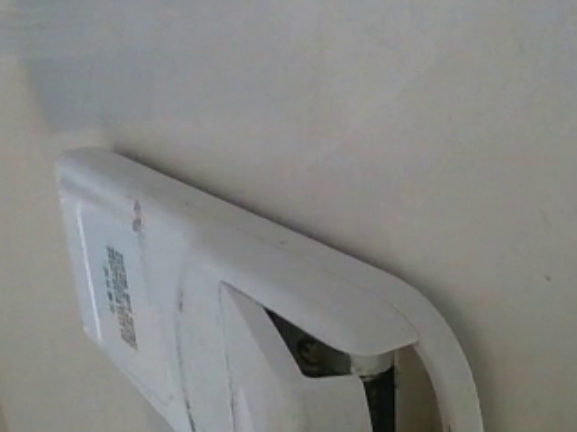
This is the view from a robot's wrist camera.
nearer the camera? the remote located at (140, 279) or the spot at pixel (458, 369)
The spot at pixel (458, 369)

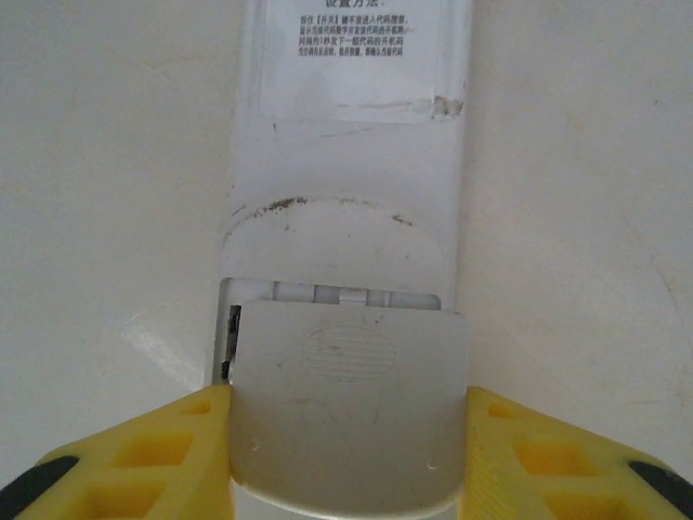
nearer the camera? the spot at pixel (30, 307) or the remote control located at (347, 163)
The remote control located at (347, 163)

